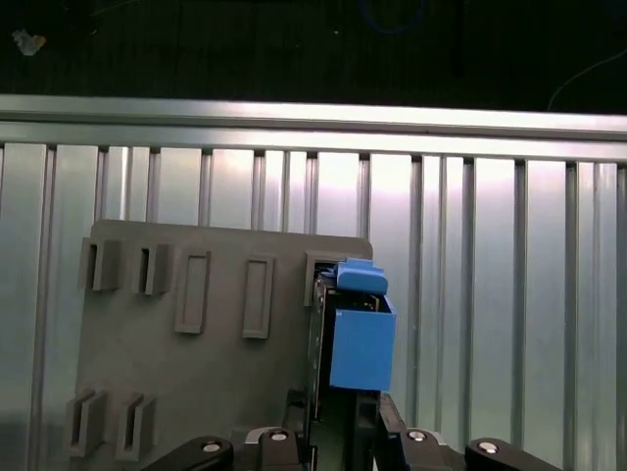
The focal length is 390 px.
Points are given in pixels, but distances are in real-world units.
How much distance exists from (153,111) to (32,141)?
94mm

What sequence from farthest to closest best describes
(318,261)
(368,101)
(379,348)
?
(368,101) → (318,261) → (379,348)

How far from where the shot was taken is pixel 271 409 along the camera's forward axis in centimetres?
27.9

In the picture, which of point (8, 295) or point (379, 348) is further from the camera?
point (8, 295)

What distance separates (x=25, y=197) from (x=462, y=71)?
3.720 feet

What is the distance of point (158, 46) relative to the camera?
1.10 m

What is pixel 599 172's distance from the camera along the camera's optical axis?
0.29 metres

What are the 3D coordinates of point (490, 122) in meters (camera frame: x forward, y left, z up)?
(0.294, -0.135, 0.090)

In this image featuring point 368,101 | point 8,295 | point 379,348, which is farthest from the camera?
point 368,101

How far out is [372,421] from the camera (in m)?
0.13

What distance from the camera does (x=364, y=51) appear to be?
110.5 cm

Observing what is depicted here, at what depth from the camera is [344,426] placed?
12.8 centimetres

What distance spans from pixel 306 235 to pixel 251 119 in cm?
9.8

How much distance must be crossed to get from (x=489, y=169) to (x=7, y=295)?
1.225ft

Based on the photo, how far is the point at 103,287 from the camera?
261 millimetres

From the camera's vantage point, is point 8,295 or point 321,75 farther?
point 321,75

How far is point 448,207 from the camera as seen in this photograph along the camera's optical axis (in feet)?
0.96

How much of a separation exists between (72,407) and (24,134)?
0.664 feet

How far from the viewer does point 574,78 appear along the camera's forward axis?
1.11 metres

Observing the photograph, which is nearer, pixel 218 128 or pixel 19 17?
pixel 218 128

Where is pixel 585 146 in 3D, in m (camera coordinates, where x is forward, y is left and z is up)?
(0.294, -0.208, 0.072)

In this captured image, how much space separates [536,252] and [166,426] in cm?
30.3

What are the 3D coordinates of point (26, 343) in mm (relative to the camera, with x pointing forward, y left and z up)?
(283, 212, -76)
